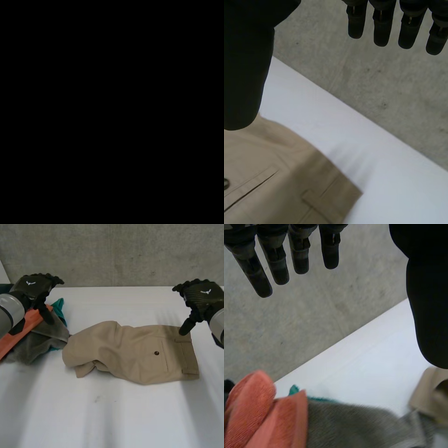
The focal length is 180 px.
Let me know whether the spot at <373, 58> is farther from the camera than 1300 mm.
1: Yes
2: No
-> 2: No
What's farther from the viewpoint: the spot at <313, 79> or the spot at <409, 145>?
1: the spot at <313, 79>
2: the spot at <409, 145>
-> 1: the spot at <313, 79>
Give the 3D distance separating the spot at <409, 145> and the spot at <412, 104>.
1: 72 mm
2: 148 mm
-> 2: 148 mm
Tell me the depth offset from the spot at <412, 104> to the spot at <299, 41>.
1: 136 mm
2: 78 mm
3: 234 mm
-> 1: 136 mm
